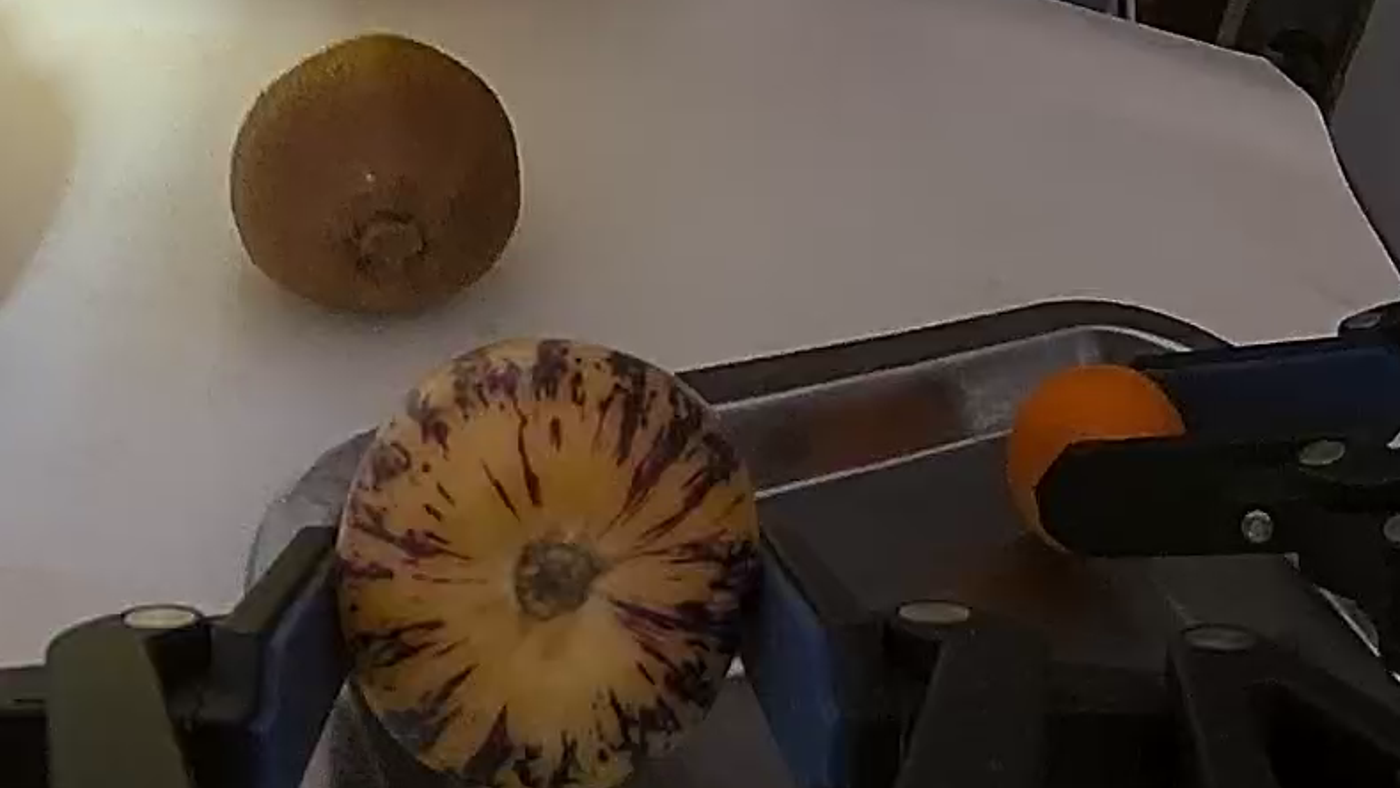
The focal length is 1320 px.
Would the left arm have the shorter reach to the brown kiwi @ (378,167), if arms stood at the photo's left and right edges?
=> yes
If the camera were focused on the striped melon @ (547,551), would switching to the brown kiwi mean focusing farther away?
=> yes
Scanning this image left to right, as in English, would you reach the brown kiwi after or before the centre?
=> before
